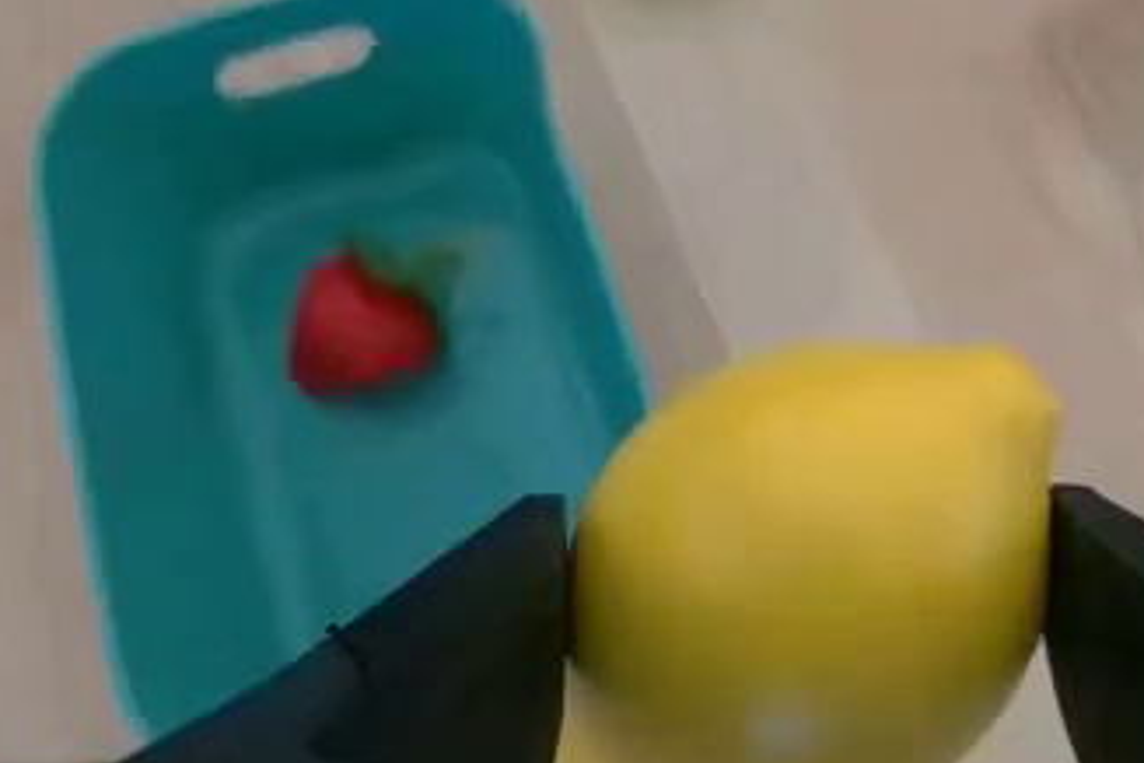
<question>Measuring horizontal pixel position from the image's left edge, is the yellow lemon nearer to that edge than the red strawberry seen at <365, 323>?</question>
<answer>no</answer>
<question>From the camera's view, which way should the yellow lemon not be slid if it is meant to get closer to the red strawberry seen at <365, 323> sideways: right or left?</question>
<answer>right</answer>
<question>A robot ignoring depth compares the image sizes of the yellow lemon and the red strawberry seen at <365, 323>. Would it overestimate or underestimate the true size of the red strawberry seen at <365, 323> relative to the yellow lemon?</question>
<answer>underestimate</answer>
